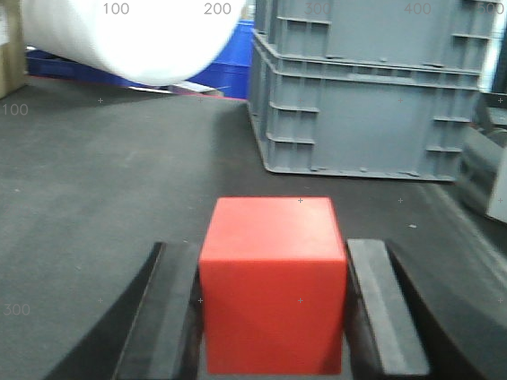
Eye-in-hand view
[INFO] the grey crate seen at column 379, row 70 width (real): 9 inches
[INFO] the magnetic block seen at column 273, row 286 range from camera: 4 inches
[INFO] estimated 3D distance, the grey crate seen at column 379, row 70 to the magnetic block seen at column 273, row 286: 30 inches
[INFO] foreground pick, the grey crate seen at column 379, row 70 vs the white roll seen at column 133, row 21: the grey crate
